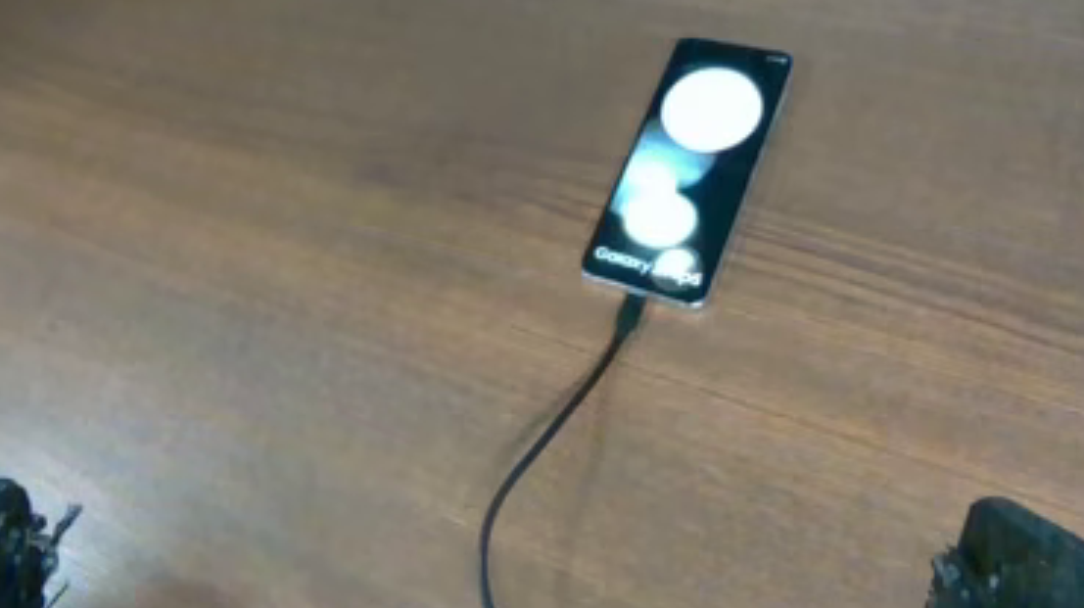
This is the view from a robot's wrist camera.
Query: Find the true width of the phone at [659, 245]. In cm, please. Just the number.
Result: 7.1
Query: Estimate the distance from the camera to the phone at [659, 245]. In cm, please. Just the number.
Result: 51.6
